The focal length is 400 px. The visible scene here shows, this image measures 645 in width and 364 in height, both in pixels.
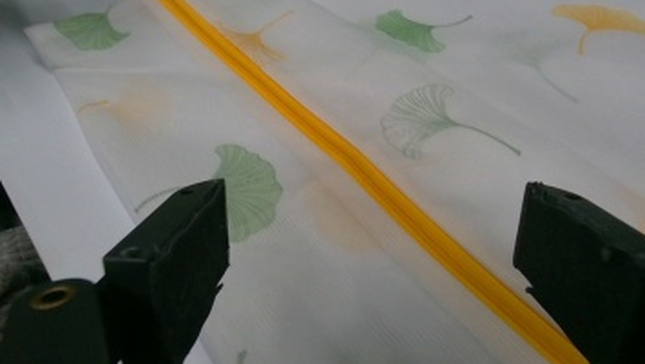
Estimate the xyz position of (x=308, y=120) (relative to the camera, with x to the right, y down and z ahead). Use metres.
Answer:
(-0.006, -0.030, 0.190)

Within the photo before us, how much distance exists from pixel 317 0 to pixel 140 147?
0.506 ft

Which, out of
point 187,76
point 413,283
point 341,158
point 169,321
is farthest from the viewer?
point 187,76

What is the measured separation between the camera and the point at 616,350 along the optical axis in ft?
0.22

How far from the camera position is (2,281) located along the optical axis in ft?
0.54

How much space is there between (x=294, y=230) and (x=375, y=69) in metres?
0.11

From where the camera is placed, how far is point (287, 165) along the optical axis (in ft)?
0.58

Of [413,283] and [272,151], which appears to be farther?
[272,151]

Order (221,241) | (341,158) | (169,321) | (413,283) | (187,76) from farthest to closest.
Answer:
(187,76), (341,158), (413,283), (221,241), (169,321)

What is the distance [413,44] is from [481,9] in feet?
0.20

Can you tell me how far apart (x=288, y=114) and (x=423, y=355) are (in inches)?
4.80

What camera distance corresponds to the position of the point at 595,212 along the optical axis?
7.8 cm

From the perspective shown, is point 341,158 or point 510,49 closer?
point 341,158

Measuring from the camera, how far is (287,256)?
0.15m

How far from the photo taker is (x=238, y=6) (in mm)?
261

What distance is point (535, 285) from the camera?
0.09m

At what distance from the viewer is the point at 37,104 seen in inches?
8.42

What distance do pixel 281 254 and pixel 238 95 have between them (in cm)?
9.5

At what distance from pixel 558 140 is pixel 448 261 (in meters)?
0.09

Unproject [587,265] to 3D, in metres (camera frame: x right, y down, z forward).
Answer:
(0.050, 0.016, 0.073)

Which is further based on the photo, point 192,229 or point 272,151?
point 272,151

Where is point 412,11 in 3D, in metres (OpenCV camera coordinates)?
(0.058, -0.110, 0.248)

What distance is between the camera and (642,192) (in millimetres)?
157
